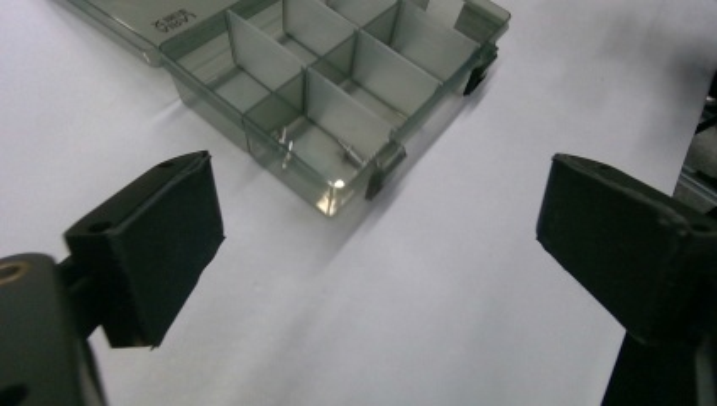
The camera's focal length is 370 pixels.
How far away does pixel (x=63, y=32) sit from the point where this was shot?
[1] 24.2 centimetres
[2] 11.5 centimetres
[1]
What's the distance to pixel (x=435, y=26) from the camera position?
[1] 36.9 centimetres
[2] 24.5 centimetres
[2]
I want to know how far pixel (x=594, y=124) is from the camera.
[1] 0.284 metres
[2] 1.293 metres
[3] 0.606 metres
[1]
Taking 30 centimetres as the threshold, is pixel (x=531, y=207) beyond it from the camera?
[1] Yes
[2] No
[2]
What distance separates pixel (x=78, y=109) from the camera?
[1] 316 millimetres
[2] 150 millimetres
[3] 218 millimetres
[3]
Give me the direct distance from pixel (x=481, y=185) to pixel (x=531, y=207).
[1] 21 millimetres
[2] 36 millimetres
[2]
